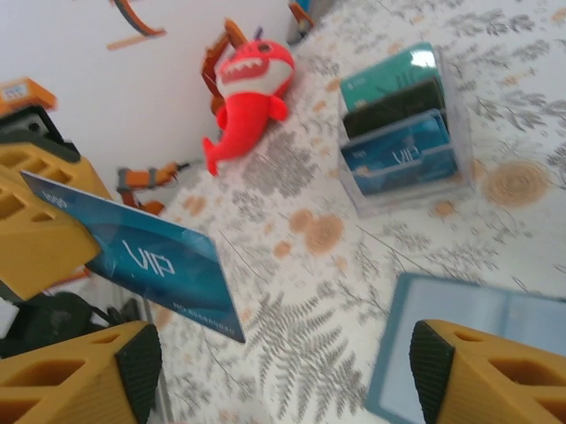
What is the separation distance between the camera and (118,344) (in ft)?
0.250

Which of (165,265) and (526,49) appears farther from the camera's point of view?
(526,49)

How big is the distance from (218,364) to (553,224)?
32.2 centimetres

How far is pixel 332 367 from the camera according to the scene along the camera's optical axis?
28.3cm

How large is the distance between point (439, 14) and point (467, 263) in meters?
0.330

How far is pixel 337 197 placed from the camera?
14.89 inches

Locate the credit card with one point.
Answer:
(155, 261)

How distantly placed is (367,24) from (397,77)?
261 mm

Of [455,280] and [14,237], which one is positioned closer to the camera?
[14,237]

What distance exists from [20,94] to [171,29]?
267 mm

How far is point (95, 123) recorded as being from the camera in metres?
0.620

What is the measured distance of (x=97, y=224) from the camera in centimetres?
11.7

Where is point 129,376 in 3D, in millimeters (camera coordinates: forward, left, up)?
(78, 35, -37)

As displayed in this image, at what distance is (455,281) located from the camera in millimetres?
248

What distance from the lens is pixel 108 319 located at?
19.20 inches

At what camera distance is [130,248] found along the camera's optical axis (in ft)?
0.378

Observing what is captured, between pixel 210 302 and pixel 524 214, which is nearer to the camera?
pixel 210 302

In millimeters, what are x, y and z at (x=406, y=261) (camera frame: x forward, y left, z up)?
(289, -102, -41)
